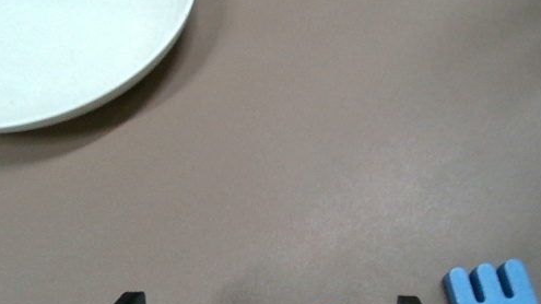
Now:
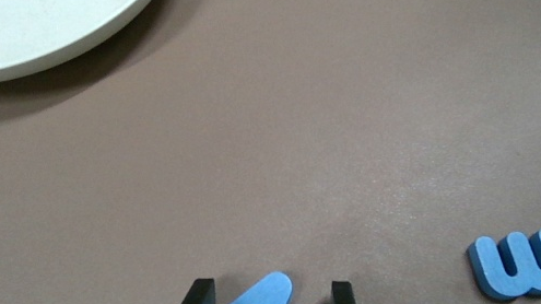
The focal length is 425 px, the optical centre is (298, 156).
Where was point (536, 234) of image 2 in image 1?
[502, 265]
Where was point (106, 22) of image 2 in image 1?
[130, 77]
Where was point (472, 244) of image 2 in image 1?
[447, 274]
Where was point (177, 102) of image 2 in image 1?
[191, 144]
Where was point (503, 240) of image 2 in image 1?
[474, 270]
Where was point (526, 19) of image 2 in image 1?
[501, 66]
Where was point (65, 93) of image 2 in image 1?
[92, 136]
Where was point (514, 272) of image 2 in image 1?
[482, 299]
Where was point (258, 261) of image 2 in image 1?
[262, 288]
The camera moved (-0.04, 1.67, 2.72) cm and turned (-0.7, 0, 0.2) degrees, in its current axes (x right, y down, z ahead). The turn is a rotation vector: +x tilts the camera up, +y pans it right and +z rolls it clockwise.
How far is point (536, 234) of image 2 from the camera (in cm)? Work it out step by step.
Match in image 1: (502, 265)
Lens distortion: small
Corrected for the turn = (502, 265) rotated by (0.7, 0, -0.2) degrees = (502, 259)
Shift in x = 502 - 536 = -34 px
Pixels from centre = 502 - 298 = 204 px
Depth = (focal length * move right - pixels from centre * move ahead) / shift = (425 * (-0.04) - 204 * 2.72) / (-34) = (-17 - 554.88) / (-34) = -571.88 / (-34) = 16.8 cm
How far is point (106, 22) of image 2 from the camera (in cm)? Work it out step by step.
Match in image 1: (130, 77)
Lens distortion: small
Corrected for the turn = (130, 77) rotated by (0.7, 0, -0.2) degrees = (129, 72)
Shift in y = 72 - 22 = 50 px
Pixels from centre = 72 - 156 = -84 px
Depth = (focal length * move down - pixels from centre * move ahead) / shift = (425 * 1.67 - (-84) * 2.72) / 50 = (709.75 - (-228.48)) / 50 = 938.23 / 50 = 18.8 cm
